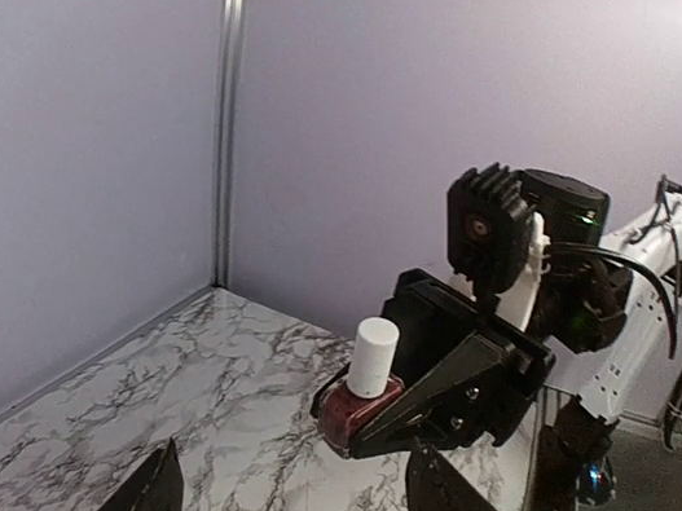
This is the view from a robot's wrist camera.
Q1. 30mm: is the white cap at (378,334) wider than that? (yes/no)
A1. No

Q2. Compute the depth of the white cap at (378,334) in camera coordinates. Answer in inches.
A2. Estimated at 6.1in.

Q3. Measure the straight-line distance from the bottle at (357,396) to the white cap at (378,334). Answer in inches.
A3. Somewhere around 1.3in.

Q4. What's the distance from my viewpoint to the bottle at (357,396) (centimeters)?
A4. It's 17.0cm away.

